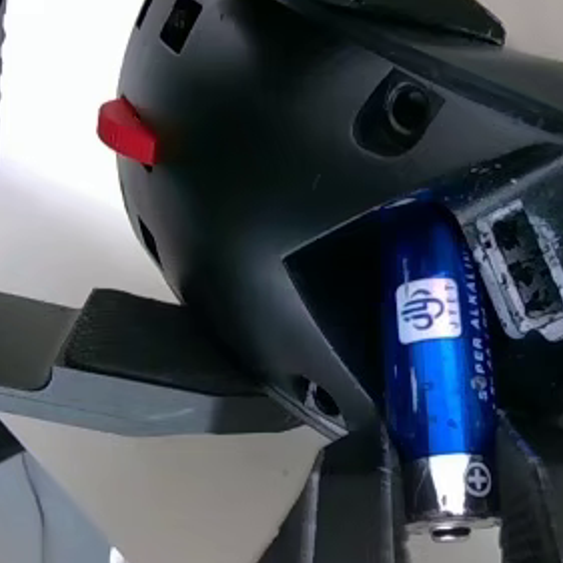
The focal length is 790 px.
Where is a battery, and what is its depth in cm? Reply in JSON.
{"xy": [435, 389], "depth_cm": 9.6}
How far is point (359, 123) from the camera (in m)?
0.093
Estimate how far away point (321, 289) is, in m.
0.103
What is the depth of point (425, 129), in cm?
9.0
